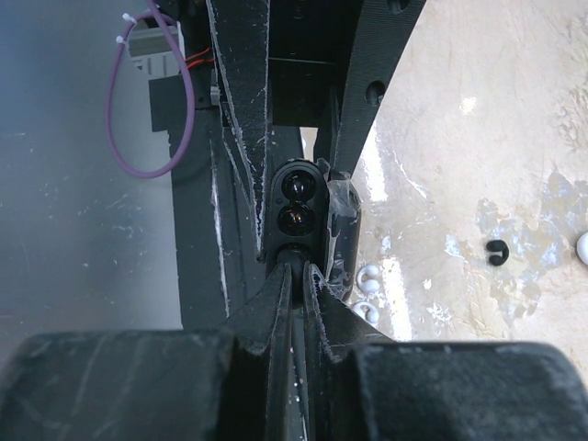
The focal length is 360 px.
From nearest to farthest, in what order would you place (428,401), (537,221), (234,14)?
(428,401) → (234,14) → (537,221)

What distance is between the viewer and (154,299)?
0.378 meters

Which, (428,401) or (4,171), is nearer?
(428,401)

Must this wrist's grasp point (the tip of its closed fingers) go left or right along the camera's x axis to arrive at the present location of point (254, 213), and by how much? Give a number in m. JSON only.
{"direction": "left", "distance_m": 0.019}

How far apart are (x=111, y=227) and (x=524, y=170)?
1.488 feet

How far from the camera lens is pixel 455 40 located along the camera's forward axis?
1.370ft

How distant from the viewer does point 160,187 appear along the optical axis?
0.399m

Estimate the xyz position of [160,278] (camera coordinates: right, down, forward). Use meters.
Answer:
(-0.149, 0.056, 0.382)

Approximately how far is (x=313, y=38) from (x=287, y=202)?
6.8cm

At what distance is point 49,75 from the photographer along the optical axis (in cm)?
42.9

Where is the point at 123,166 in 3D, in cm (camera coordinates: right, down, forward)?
(-19.6, -6.6, 39.7)

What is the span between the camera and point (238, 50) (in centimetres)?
12.6

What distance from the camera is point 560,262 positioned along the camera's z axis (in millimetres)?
369

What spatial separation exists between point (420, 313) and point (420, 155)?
6.67 inches

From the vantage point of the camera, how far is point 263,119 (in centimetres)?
14.1

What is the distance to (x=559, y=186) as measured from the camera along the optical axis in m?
0.382

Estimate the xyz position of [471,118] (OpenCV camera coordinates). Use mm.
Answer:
(190, -120, 400)

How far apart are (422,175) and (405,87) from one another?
10.6 cm

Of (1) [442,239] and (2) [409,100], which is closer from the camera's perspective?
(1) [442,239]

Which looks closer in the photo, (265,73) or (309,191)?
(265,73)

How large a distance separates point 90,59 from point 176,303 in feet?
1.026

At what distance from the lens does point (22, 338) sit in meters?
0.378

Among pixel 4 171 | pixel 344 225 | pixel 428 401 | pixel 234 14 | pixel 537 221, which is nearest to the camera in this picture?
pixel 428 401

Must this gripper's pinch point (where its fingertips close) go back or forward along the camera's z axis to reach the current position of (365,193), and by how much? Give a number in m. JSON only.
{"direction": "forward", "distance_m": 0.243}

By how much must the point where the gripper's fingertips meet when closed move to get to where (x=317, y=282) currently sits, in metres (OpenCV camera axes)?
(0.007, 0.000, -0.033)

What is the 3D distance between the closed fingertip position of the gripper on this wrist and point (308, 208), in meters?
0.026

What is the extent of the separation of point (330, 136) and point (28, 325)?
0.406m
